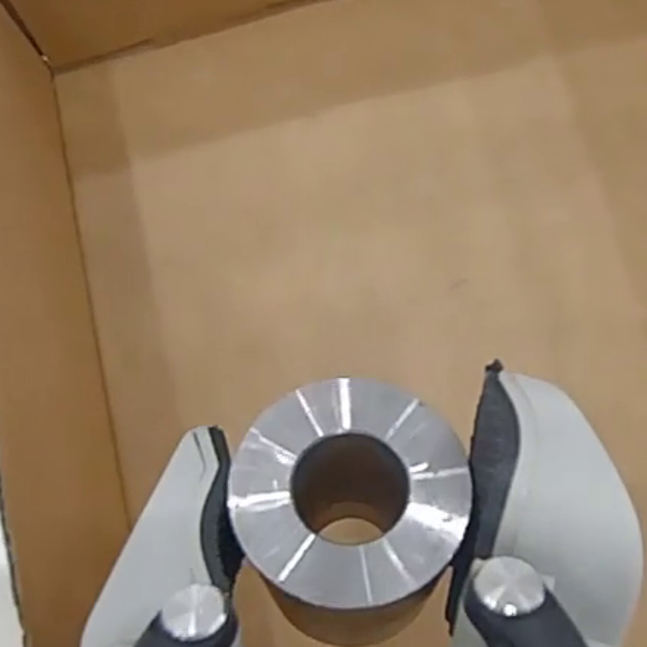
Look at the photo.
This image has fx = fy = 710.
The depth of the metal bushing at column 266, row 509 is 108 millimetres.
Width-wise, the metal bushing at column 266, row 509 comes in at 37 millimetres.
